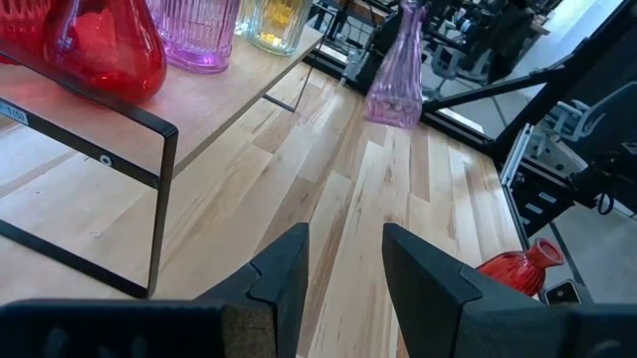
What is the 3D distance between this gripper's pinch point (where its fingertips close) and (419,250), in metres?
0.031

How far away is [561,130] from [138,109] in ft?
13.506

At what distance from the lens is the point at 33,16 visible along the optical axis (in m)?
0.195

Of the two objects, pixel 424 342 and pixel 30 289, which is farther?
pixel 30 289

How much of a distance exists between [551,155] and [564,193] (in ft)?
10.198

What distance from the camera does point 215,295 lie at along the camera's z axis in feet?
0.200

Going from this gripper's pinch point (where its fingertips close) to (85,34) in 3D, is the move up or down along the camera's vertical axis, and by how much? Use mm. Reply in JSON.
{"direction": "up", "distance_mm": 108}

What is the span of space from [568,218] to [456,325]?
11.349 ft

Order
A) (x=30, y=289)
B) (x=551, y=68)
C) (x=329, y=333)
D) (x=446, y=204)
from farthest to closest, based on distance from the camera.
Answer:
(x=551, y=68), (x=446, y=204), (x=329, y=333), (x=30, y=289)

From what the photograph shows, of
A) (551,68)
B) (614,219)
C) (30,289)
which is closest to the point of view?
(30,289)

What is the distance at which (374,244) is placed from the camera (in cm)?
42.6

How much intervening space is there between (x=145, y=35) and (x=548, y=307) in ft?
0.802

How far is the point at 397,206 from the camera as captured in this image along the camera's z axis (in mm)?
504

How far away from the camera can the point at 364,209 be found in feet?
1.542

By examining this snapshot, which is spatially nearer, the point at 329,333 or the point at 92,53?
the point at 92,53

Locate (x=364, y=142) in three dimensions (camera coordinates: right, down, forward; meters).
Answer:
(0.083, -0.073, 0.608)

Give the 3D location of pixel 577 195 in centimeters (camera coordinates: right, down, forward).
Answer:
(64.0, 3.4, 79.4)

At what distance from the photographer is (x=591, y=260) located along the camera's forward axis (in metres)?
2.416

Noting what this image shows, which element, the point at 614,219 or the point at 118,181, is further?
the point at 614,219

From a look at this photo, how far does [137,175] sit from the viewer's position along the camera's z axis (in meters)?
0.192

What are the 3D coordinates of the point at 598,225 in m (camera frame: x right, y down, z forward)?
(2.537, 0.398, 2.907)

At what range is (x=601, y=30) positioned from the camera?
0.603m

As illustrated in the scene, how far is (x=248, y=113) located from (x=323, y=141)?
0.441 feet

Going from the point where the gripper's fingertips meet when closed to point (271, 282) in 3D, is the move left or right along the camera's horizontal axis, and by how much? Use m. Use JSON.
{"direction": "left", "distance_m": 0.020}

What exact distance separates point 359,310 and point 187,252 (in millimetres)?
189

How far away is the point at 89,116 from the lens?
19.8 centimetres

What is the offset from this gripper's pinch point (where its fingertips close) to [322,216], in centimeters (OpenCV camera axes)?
(-0.7, 2.7, 31.7)
